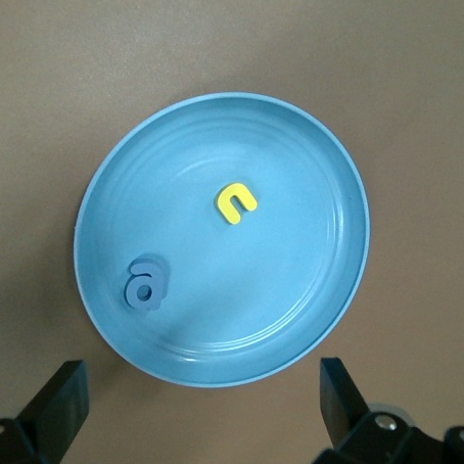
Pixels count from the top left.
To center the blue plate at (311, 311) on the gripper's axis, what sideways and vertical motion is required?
Right by 2.8 in; down by 0.9 in.
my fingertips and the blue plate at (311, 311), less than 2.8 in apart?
No.
